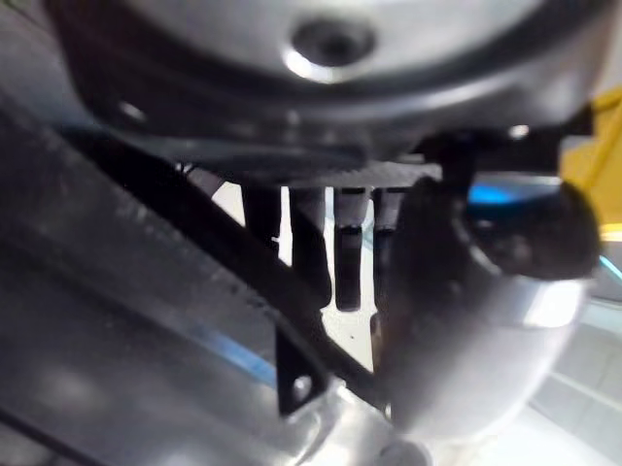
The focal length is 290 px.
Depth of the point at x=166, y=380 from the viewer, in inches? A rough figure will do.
~3 inches

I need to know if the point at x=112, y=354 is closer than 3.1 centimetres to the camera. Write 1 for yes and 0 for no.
0

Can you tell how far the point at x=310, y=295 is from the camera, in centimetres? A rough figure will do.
~10 centimetres

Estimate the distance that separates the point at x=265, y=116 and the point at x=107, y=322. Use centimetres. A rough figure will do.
~7 centimetres

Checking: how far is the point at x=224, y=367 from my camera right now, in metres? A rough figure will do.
~0.09 metres

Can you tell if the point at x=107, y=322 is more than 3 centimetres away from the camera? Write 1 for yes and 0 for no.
1

